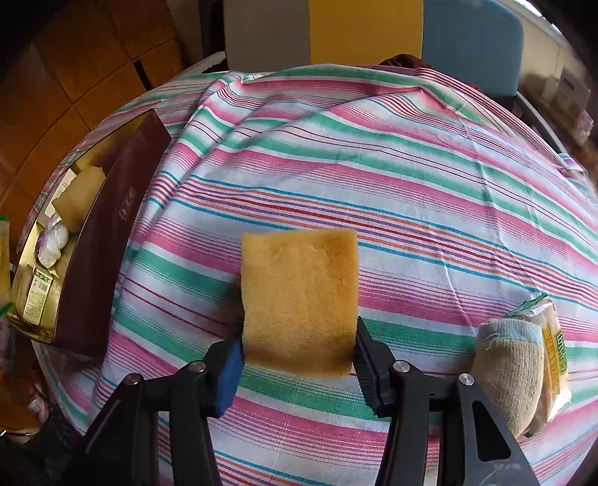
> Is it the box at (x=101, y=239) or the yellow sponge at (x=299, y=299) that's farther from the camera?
the box
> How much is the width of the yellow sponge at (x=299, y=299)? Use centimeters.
5.2 cm
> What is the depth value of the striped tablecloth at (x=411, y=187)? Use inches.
6.4 in
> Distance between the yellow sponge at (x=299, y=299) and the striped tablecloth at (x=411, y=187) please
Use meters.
0.133 m
